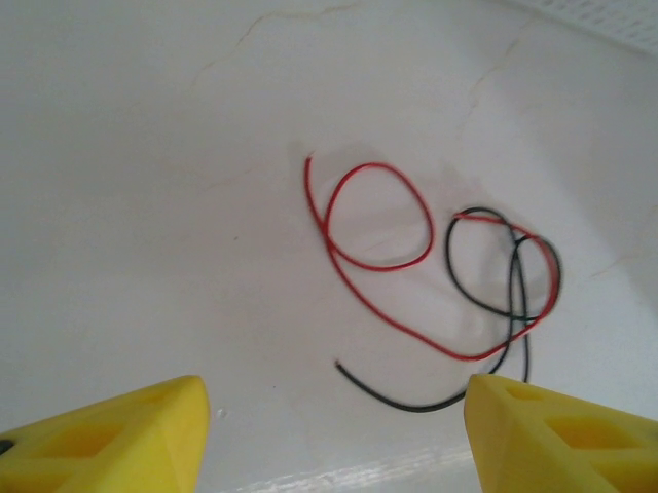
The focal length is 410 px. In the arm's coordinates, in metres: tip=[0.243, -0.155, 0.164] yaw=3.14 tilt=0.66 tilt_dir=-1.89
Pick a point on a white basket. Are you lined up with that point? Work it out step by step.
White basket: pixel (627, 21)
Where the gripper would land if lowered straight down: (277, 348)
Error right in the picture ≈ 0.241 m
Error up in the picture ≈ 0.220 m
Picture right, in the arm's axes = (cos(yaw), sin(yaw)) = (cos(3.14), sin(3.14)) = (-1.000, 0.002)
Picture up, in the arm's axes = (-sin(yaw), cos(yaw)) = (-0.002, -1.000)
Move = error right × picture right + error up × picture up = 0.241 × (-1.000, 0.002) + 0.220 × (-0.002, -1.000) = (-0.241, -0.220) m
Target = tip + move = (0.243, -0.155) + (-0.241, -0.220) = (0.002, -0.375) m
Length of the move = √((-0.241)² + (-0.220)²) = 0.326 m
Lined up (within 0.02 m)? 0.326 ≥ 0.02, so no
